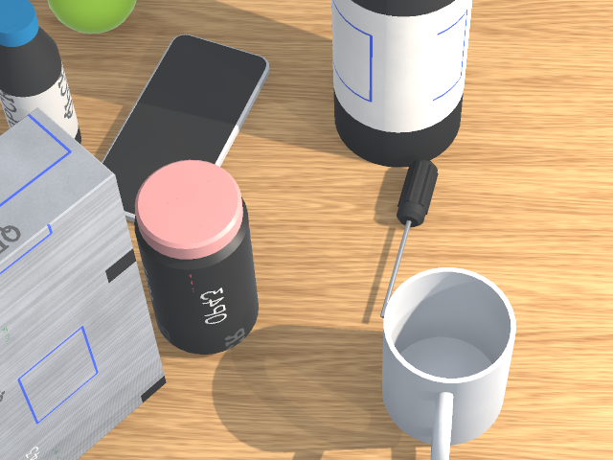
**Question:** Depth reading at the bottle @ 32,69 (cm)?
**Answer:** 92.8 centimeters

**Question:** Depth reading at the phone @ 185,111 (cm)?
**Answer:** 102.2 centimeters

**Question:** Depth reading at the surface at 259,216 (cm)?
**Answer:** 98.4 centimeters

